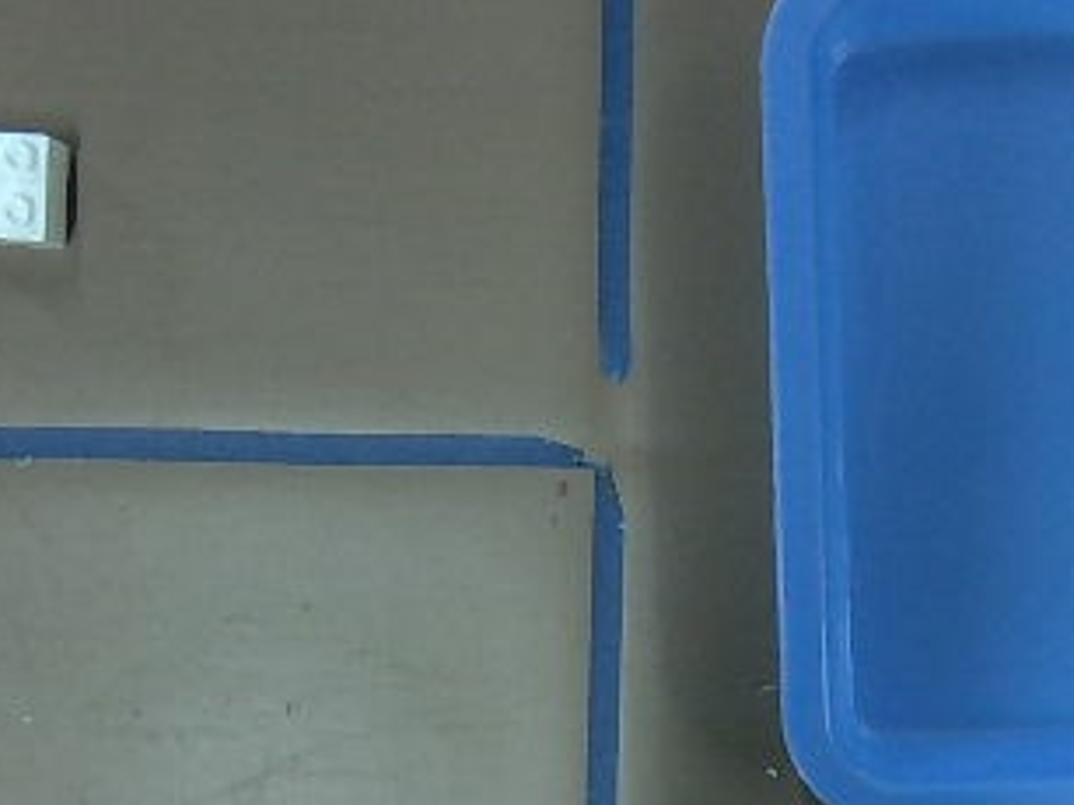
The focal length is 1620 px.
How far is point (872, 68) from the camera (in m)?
0.501
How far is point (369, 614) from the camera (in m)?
0.520
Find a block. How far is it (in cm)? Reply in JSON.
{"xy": [1, 173], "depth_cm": 49.3}
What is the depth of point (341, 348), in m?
0.513
